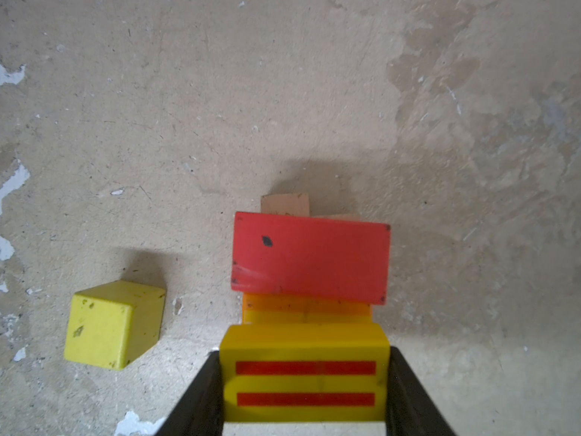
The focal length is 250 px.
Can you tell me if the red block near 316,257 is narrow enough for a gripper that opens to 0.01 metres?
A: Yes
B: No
B
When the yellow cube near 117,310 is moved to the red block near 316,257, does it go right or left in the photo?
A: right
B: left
A
